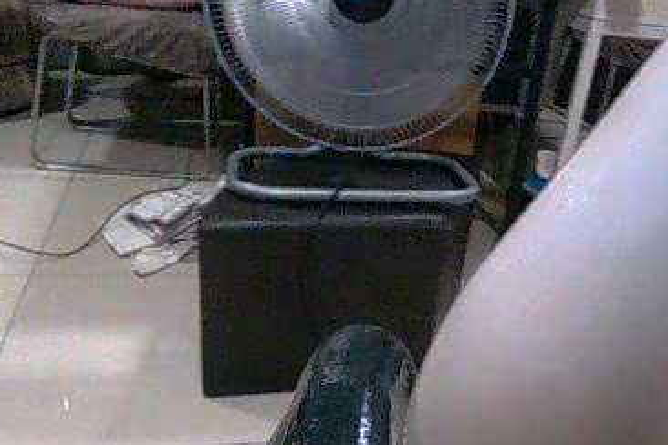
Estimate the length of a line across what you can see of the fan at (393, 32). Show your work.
True size ≈ 40.5 cm
Edge pixels: (210, 32), (508, 32)
Size in pixels = 508 − 210 = 298 px
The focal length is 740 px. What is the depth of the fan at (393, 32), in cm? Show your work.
Depth = focal length × true size / size in pixels = 740 × 40.5 / 298 = 100.6 cm
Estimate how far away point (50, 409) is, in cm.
102.1
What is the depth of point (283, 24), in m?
0.980
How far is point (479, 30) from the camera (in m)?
1.023
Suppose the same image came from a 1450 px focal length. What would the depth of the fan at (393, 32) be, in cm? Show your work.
Depth = focal length × true size / size in pixels = 1450 × 40.5 / 298 = 197.1 cm
